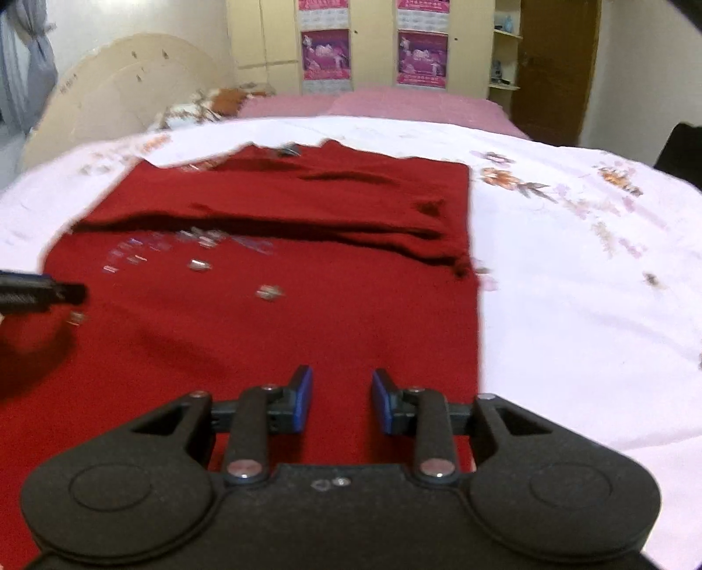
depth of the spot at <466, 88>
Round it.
7 ft
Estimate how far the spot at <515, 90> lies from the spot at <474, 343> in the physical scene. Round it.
10 ft
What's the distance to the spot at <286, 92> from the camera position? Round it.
8 ft
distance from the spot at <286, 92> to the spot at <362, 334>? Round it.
9 ft
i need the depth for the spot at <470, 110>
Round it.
5 ft
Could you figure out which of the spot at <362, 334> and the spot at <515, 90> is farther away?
the spot at <515, 90>
